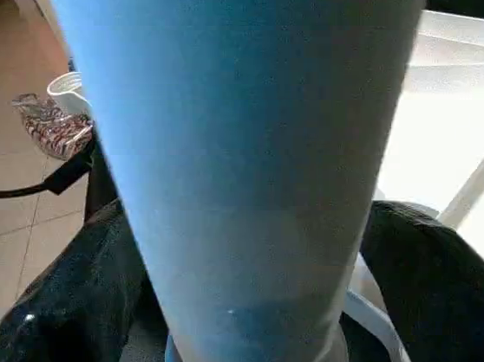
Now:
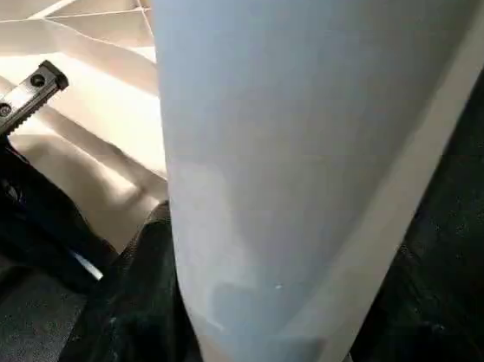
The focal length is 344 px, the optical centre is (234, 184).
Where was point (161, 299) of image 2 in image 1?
on the gripper
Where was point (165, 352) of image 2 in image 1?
on the gripper
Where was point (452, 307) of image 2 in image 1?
on the gripper
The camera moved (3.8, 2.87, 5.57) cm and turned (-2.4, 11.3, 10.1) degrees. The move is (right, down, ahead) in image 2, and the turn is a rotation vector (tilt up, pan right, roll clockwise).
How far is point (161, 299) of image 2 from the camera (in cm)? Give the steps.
Same point in image 1: it moves with the camera, so can't triangulate
Estimated depth: about 6.6 cm
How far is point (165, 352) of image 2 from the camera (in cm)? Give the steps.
Same point in image 1: it moves with the camera, so can't triangulate
Estimated depth: about 6.7 cm
